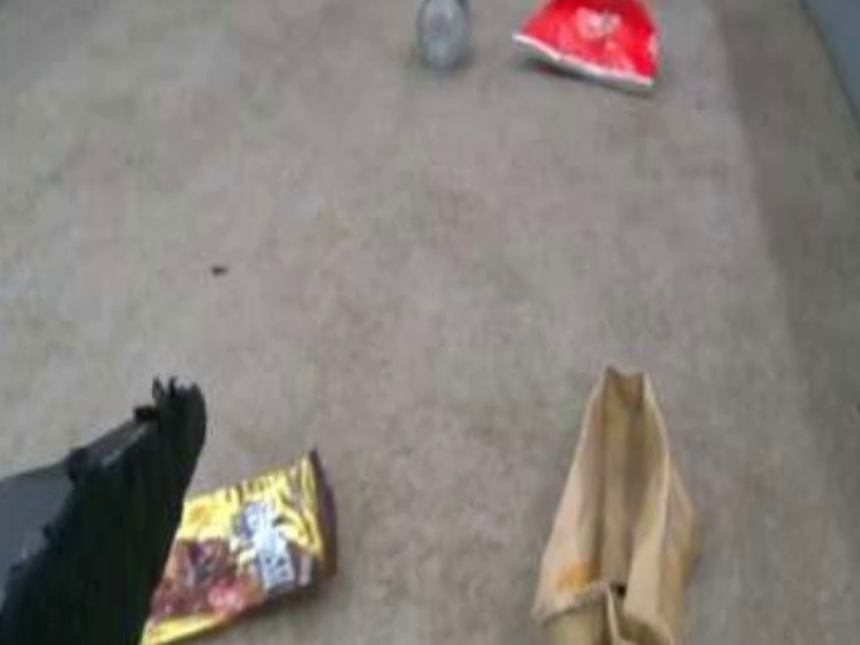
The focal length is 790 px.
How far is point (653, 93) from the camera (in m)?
0.889
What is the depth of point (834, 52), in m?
0.937
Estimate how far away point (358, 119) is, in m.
0.838
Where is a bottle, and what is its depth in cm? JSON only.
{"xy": [442, 17], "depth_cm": 88.8}
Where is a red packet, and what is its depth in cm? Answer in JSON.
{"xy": [595, 28], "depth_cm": 89.6}
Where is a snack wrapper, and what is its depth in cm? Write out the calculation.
Location: (255, 543)
Opposite edges: (205, 494), (250, 609)
Apparent span = √((250 - 205)² + (609 - 494)²) = 123 px
Physical span ≈ 6.9 cm
Depth = focal length × physical span / apparent span = 790 × 6.9 / 123 = 44.3 cm
